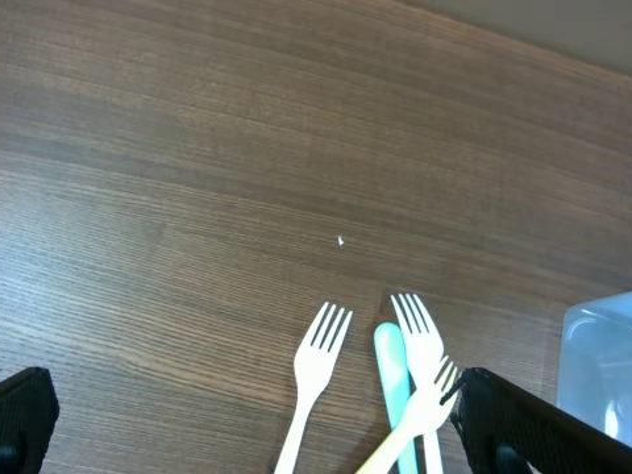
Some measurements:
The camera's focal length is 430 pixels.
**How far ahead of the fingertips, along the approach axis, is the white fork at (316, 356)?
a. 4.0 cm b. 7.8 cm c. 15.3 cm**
c

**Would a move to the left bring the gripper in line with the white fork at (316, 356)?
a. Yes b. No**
b

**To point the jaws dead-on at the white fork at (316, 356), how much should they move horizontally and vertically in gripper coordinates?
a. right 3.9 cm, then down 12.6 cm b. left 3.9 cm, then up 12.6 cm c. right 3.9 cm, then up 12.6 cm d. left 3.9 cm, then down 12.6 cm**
a

